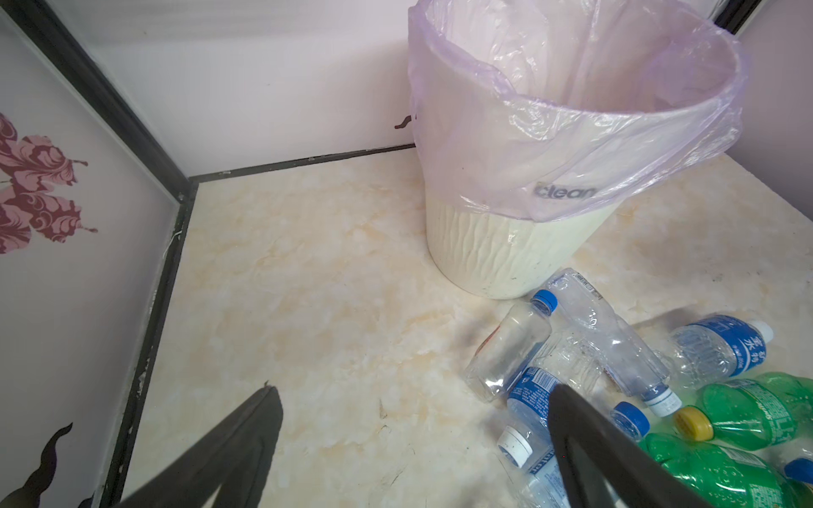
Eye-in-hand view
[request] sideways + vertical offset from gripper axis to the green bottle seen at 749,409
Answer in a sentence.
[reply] The alignment correction needed for the green bottle seen at 749,409 in gripper coordinates is 36.6 cm to the right and 20.2 cm down.
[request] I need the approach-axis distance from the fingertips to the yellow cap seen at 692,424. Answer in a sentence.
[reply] The fingertips would come level with the yellow cap seen at 692,424 after a forward move of 12.9 cm.
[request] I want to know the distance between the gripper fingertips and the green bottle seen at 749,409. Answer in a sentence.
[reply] The Euclidean distance from the gripper fingertips to the green bottle seen at 749,409 is 43.8 cm.
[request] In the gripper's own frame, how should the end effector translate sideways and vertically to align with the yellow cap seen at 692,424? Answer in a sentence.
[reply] The alignment correction needed for the yellow cap seen at 692,424 in gripper coordinates is 31.0 cm to the right and 21.9 cm down.
